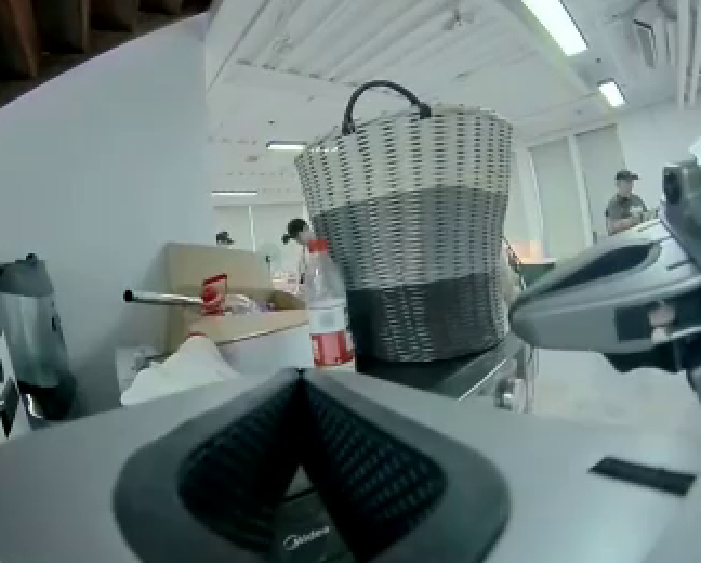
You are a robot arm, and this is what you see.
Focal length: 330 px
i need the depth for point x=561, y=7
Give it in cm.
roughly 135.1 cm

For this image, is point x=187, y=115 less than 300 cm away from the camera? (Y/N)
Y

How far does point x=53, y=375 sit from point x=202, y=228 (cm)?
roughly 104.1 cm

